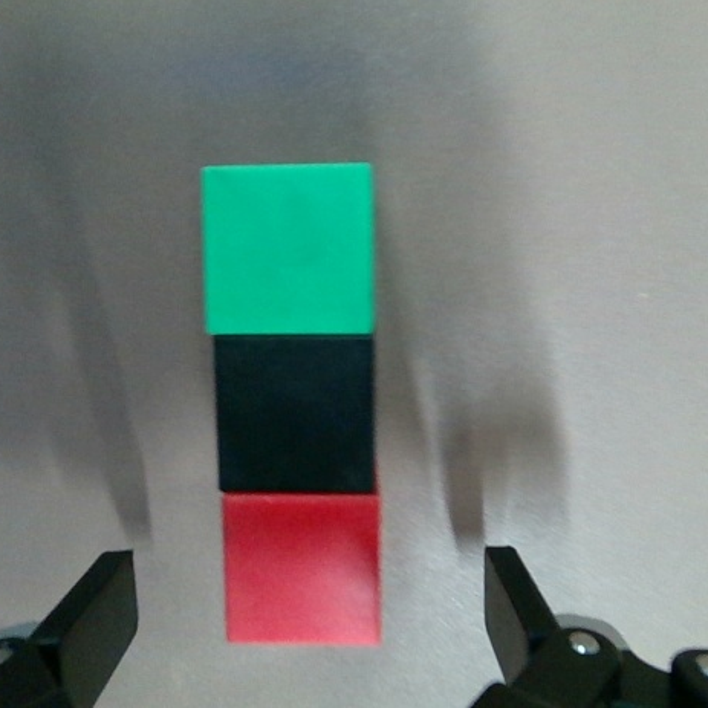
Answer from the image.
Can you estimate how wide the green cube at 286,227 actually is (cm)? Tell me briefly.
=> Around 3.6 cm across.
What's the distance to the green cube at 286,227 from the camera position (cm)? Answer in a sentence.
=> I'd say 12.5 cm.
